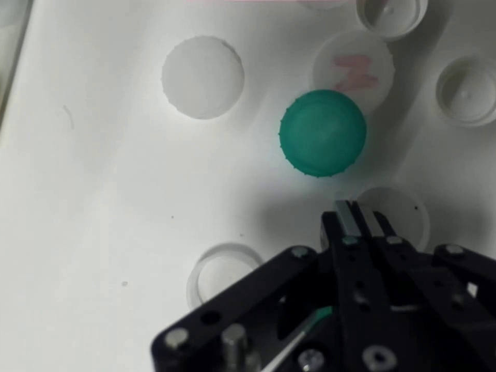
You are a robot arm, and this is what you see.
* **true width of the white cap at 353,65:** 1.5 in
